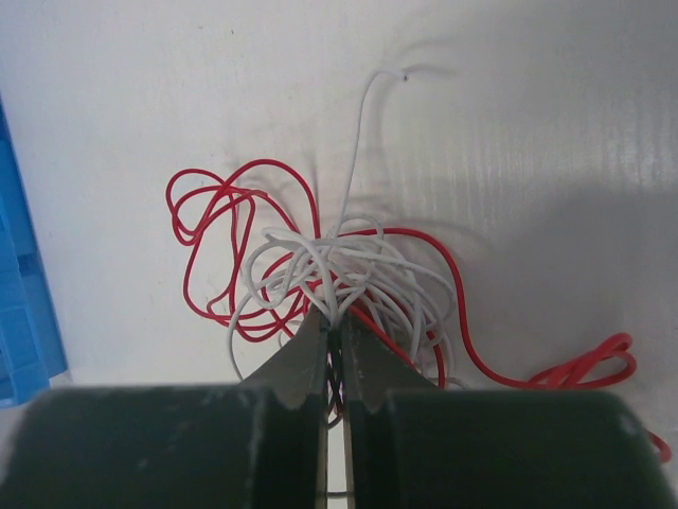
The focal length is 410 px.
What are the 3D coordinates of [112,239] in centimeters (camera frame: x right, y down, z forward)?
(-18.2, -1.4, 33.6)

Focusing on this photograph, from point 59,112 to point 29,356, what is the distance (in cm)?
28.9

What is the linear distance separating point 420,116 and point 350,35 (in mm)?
48

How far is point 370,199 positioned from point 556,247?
0.075 m

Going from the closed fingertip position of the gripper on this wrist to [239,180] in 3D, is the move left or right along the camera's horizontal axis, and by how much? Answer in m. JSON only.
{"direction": "left", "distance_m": 0.052}

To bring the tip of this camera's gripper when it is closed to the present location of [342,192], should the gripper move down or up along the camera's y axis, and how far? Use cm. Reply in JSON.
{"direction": "up", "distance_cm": 4.6}

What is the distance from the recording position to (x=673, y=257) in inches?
4.59

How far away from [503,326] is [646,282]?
4.6 centimetres

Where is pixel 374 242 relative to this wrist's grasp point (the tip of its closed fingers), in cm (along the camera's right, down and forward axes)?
(1.6, -2.3, 0.9)

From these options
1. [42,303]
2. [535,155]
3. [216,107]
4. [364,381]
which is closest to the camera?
[364,381]

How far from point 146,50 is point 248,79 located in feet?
0.334

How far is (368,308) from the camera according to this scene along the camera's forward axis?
135 millimetres

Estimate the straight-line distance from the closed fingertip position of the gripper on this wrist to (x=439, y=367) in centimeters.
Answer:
4.5

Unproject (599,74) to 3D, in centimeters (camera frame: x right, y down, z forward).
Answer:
(7.7, -5.3, 12.1)

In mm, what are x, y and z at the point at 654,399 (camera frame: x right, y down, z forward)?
(97, 44, 125)

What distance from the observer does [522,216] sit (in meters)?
0.140

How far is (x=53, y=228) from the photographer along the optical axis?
0.430 metres

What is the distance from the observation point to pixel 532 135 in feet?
0.441

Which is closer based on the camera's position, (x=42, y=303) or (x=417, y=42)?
(x=417, y=42)

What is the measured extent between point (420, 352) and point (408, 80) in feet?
0.336

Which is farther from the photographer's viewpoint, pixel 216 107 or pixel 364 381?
pixel 216 107

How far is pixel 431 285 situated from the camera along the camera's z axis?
15.6 centimetres

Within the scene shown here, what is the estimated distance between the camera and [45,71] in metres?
0.372

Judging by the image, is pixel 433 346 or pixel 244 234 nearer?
pixel 433 346

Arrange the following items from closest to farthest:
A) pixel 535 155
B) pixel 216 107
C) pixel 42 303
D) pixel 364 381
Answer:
pixel 364 381, pixel 535 155, pixel 216 107, pixel 42 303

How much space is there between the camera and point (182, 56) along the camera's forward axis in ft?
0.800

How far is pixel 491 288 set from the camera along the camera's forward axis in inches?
5.96
